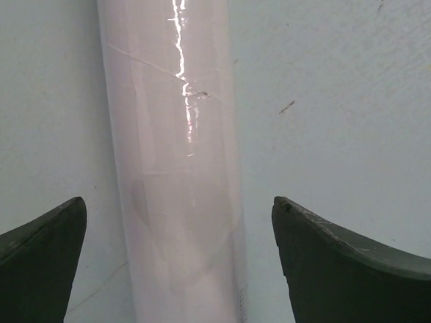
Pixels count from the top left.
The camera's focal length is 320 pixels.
Prompt: Could you check if pixel [260, 56] is closer to the camera than 24 cm? True or false?
Response: true

Prompt: What is the true 3D distance from pixel [38, 233] to the tube located at [174, 157]? Give it in cm. Round it. Digits only.
Response: 7

Prompt: What is the range offset of the tube located at [174, 157] behind pixel [38, 233]? Give it in cm. Round it. Digits only.
Response: 5

Prompt: Compute the depth of pixel [90, 55] in camera coordinates. Give it in cm. Round it. Digits only.
Response: 20

Prompt: Based on this photo, what's the distance between pixel [419, 168] and pixel [106, 117]? Give it in cm. Round it. Digits only.
Response: 19

Prompt: Could you estimate how far pixel [106, 117] is from the camera? Give it in cm. Round it. Digits only.
Response: 20

